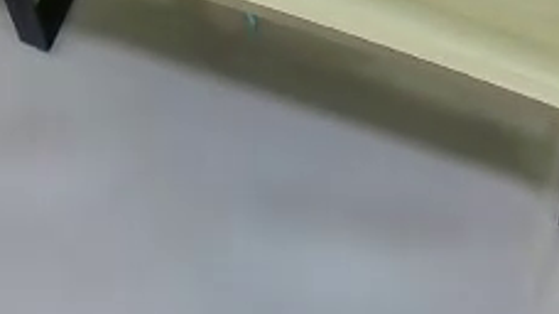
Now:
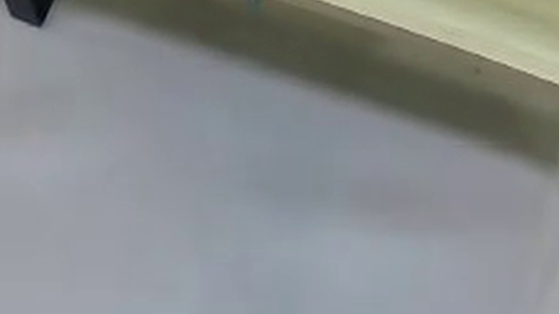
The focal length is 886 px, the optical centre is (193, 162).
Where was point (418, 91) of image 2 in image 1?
[411, 115]
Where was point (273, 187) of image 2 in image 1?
[271, 206]
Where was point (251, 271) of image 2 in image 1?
[250, 287]
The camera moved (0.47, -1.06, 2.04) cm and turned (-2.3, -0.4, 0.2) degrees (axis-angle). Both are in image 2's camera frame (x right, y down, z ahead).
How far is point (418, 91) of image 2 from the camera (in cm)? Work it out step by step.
Same point in image 1: (411, 115)
Lens distortion: small
Without the rotation = (411, 115) rotated by (2.3, 0.4, -0.2) degrees = (418, 78)
Disparity in y = 78 − 91 = -13 px
Pixels from centre = 78 − 162 = -84 px
Depth = (focal length × move down − pixels from centre × move ahead) ÷ disparity = (886 × (-1.06) − (-84) × 2.04) ÷ (-13) = (-939.16 − (-171.36)) ÷ (-13) = -767.8 ÷ (-13) = 59.1 cm
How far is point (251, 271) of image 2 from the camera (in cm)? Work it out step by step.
Same point in image 1: (250, 287)
Lens distortion: small
Without the rotation = (250, 287) rotated by (2.3, 0.4, -0.2) degrees = (256, 251)
Disparity in y = 251 − 271 = -20 px
Pixels from centre = 251 − 162 = 89 px
Depth = (focal length × move down − pixels from centre × move ahead) ÷ disparity = (886 × (-1.06) − 89 × 2.04) ÷ (-20) = (-939.16 − 181.56) ÷ (-20) = -1120.72 ÷ (-20) = 56.0 cm
